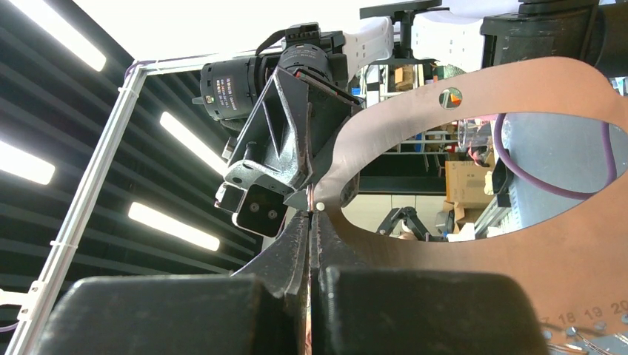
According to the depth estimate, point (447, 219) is 4.02 m from the camera.
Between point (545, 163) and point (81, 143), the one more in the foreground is point (545, 163).
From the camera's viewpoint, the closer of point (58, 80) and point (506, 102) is point (506, 102).
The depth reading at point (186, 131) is 2.72 m.
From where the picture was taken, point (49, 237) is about 1.74 m away.
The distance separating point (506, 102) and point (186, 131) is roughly 2.85 m.
